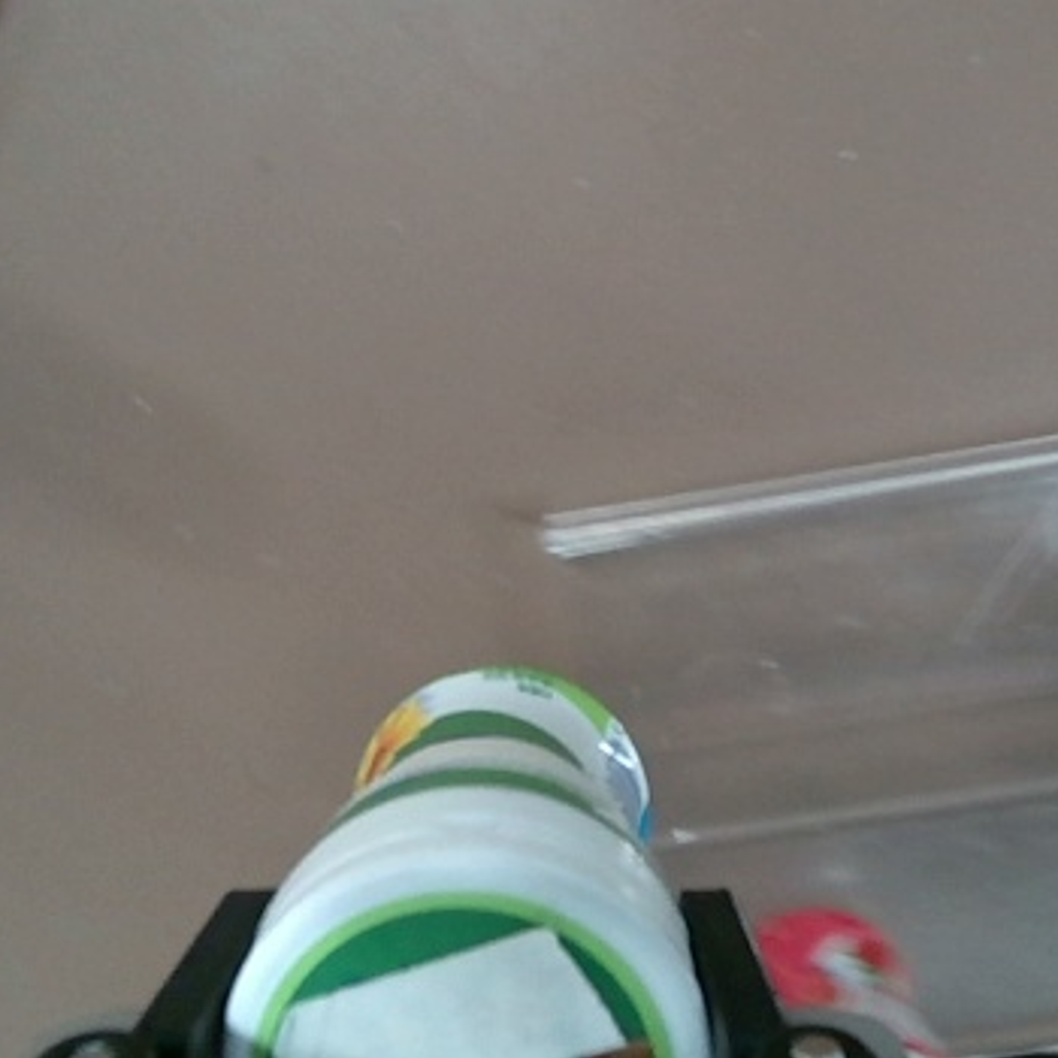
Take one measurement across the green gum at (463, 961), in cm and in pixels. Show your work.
Real size ≈ 4.8 cm
Opposite edges: (243, 961), (693, 961)
Apparent size = 693 − 243 = 450 px
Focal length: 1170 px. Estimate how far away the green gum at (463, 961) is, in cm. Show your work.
Distance = focal length × real size ÷ apparent size = 1170 × 4.8 ÷ 450 = 12.5 cm
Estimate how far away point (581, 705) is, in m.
0.20
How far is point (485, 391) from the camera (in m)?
0.40
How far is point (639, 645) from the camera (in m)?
0.41
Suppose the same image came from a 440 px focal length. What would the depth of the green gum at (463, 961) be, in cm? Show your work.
Distance = focal length × real size ÷ apparent size = 440 × 4.8 ÷ 450 = 4.7 cm
